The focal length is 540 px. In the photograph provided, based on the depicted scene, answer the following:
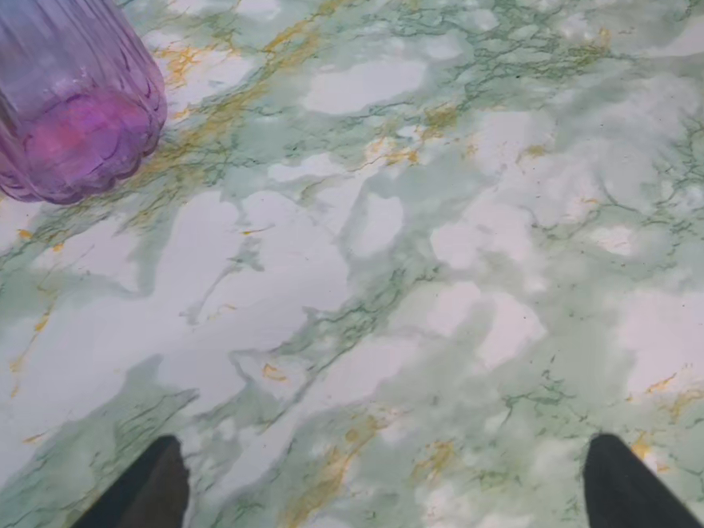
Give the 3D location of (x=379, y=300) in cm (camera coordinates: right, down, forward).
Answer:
(1.5, 1.5, 27.8)

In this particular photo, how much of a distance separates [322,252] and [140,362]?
100 mm

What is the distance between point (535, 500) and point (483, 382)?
1.87 inches

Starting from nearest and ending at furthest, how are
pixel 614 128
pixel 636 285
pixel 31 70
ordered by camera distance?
pixel 31 70 → pixel 636 285 → pixel 614 128

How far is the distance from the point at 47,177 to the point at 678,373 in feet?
1.065

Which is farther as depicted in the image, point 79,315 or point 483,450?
point 79,315

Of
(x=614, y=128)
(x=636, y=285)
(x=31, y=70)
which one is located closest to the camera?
(x=31, y=70)

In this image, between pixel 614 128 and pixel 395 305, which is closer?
pixel 395 305

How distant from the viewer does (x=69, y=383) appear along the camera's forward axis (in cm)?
26.9

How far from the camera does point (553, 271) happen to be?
0.281 metres

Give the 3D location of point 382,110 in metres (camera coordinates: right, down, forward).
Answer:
(0.020, -0.092, 0.328)

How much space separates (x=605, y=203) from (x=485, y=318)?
97mm

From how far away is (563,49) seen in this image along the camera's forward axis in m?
0.345

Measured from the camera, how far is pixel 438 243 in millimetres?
290

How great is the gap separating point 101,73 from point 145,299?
10.9 cm

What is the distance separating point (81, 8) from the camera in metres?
0.243

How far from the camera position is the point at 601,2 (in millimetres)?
364

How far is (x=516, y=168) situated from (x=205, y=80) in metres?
0.206

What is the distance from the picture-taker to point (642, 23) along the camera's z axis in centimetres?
35.4

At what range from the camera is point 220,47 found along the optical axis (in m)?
0.356

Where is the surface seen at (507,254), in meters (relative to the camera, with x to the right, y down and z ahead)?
(0.084, -0.006, 0.286)

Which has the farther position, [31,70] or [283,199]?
[283,199]

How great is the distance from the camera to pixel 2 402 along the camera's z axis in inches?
10.50
